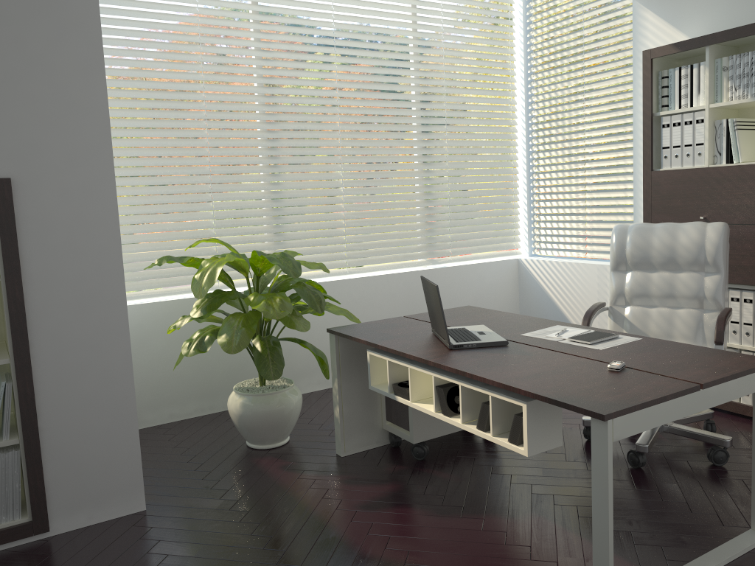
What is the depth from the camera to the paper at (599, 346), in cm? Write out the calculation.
Opposite edges: (566, 343), (641, 338)
True size across the line of sight ≈ 33.5 cm
Size in pixels = √((641 − 566)² + (343 − 338)²) = 75 px
Focal length ≈ 650 px
Distance from the camera = focal length × true size / size in pixels = 650 × 33.5 / 75 = 290.3 cm
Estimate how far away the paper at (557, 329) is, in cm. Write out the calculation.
Opposite edges: (522, 334), (589, 328)
True size across the line of sight ≈ 32.2 cm
Size in pixels = √((589 − 522)² + (334 − 328)²) = 67 px
Distance from the camera = focal length × true size / size in pixels = 650 × 32.2 / 67 = 312.4 cm
